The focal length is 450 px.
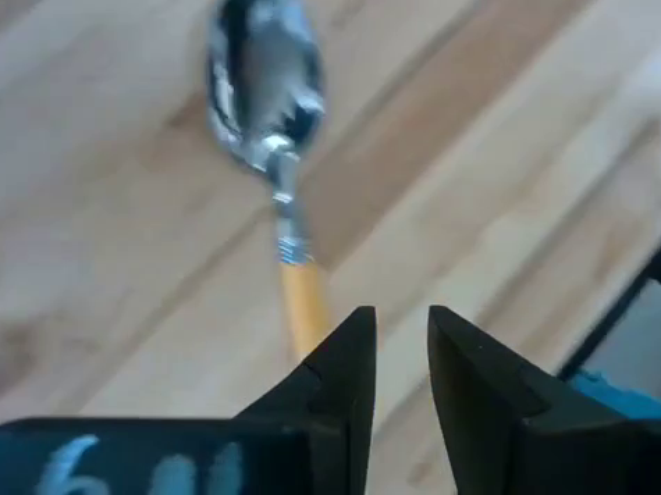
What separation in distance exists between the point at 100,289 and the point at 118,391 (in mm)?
41

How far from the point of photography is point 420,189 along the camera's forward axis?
8.14 inches

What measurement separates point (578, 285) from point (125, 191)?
0.263 m

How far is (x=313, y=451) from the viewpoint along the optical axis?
0.120 ft

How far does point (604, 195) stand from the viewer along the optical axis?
0.264 m

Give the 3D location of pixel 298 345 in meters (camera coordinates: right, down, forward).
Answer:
(-0.014, 0.043, 0.201)

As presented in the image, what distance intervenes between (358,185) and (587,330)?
21.3 centimetres

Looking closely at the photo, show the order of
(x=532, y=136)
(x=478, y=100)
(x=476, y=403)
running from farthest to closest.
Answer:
(x=532, y=136) > (x=478, y=100) > (x=476, y=403)

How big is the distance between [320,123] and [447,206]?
7.7 cm

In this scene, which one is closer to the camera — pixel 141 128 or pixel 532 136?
pixel 141 128

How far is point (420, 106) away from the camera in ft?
0.638

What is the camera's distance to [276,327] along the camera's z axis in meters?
0.195

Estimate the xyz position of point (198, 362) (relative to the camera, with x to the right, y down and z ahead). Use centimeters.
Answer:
(-5.2, 4.6, 18.5)

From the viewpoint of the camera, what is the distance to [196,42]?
0.153 m

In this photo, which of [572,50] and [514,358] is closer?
[514,358]

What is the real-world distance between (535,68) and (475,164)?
0.057 metres

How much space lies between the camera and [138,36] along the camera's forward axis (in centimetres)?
14.6

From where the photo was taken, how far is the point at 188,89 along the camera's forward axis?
156 millimetres

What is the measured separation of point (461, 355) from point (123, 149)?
0.423 ft

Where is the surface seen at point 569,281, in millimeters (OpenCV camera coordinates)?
(151, 22, 273)

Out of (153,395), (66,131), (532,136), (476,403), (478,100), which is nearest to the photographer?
(476,403)

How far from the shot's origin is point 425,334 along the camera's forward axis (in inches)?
9.14

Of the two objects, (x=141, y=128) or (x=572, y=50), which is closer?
(x=141, y=128)
